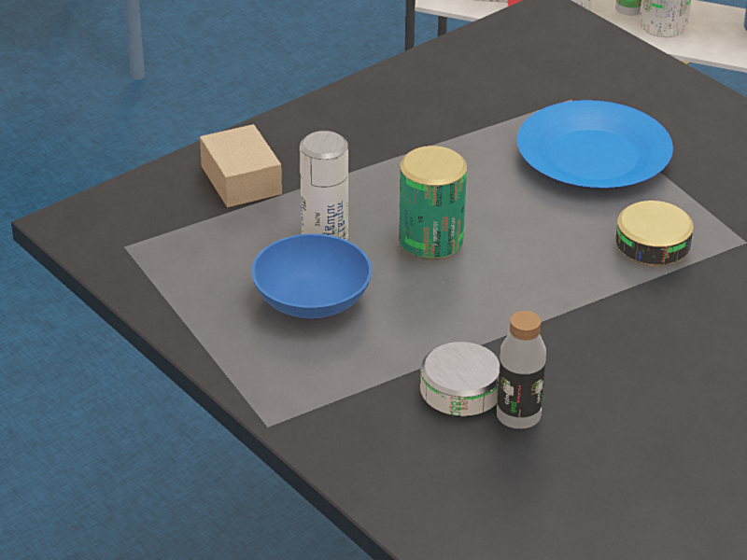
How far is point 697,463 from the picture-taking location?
1.867 m

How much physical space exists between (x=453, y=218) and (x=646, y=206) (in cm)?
23.0

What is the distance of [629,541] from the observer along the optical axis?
178.2 cm

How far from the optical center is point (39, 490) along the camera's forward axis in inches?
111.43

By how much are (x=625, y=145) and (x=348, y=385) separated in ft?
1.816

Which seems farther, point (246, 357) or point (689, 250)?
point (689, 250)

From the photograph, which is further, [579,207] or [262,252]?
[579,207]

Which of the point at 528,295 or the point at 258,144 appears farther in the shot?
the point at 258,144

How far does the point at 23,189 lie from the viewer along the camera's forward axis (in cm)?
344.3

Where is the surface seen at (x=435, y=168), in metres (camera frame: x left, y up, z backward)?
(-0.069, 0.123, -2.073)

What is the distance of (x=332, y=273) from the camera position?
2089 mm

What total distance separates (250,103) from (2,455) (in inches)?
41.46

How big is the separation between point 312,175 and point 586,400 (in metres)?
0.396

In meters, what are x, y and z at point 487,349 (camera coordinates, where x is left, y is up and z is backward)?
(-0.119, -0.072, -1.948)

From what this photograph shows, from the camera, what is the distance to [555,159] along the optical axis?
2275mm

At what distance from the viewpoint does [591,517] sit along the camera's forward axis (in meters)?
1.807

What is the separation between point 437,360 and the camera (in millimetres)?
1933
